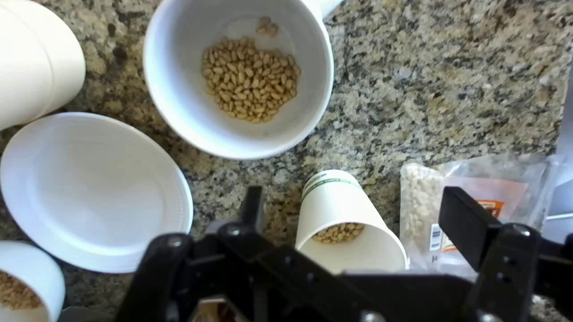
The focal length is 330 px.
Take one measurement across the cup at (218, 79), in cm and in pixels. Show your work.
Real size ≈ 11.9 cm
Edge pixels: (146, 79), (332, 79)
Size in pixels = 332 - 146 = 186 px
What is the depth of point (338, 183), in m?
0.30
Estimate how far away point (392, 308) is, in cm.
8.1
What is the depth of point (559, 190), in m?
0.34
